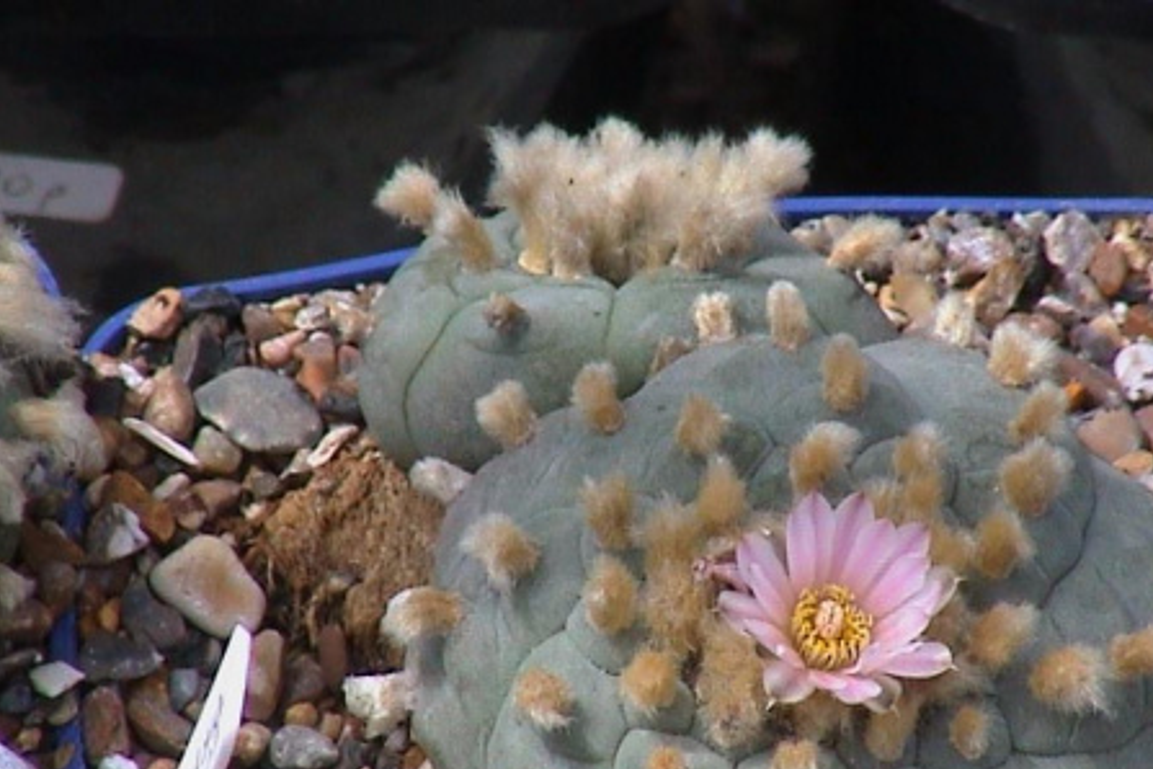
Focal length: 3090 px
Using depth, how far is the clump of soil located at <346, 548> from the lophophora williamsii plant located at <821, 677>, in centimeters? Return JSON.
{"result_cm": 8.8}
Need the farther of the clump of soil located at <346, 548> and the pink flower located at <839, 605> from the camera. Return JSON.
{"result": "clump of soil"}
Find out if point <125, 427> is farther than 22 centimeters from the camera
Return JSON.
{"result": true}
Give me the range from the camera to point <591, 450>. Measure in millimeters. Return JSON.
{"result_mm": 302}
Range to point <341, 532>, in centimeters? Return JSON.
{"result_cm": 34.9}
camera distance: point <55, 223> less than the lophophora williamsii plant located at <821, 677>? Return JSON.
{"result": false}
